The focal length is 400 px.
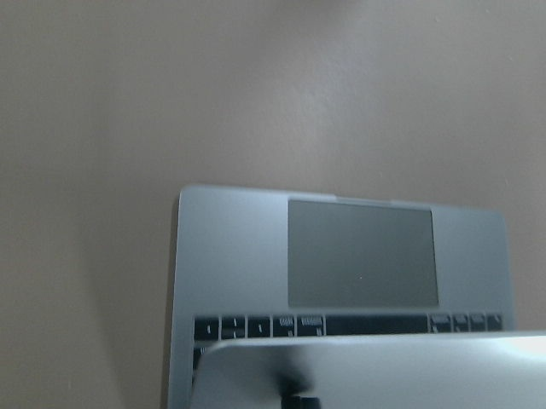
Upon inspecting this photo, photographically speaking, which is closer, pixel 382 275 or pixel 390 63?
pixel 382 275

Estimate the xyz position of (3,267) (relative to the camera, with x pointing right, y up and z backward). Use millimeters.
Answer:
(-175, -40, -256)

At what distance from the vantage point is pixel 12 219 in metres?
0.263

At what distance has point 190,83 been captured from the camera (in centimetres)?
31.8

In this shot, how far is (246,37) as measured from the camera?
34.0cm

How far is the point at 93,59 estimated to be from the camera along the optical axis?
29.8cm

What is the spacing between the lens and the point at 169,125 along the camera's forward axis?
306 mm

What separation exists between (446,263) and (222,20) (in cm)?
28.7

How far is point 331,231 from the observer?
324 mm

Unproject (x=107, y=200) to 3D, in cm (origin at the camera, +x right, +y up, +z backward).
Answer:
(-11.9, 0.4, -28.3)

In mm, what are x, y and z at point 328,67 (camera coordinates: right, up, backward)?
(50, 126, -360)

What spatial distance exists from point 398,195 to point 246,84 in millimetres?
166

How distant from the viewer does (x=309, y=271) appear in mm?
311

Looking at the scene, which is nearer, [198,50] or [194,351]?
[194,351]

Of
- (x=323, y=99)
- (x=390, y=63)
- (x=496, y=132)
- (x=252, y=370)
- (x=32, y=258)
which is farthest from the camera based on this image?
(x=496, y=132)

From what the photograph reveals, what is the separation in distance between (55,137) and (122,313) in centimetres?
13.3

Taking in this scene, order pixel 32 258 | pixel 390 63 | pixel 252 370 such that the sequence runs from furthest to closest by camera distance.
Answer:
pixel 390 63, pixel 32 258, pixel 252 370

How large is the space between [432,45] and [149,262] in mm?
344

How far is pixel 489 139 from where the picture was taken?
403 millimetres

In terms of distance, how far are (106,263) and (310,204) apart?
16.0cm

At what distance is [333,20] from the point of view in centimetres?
37.1

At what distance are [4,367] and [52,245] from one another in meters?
0.080
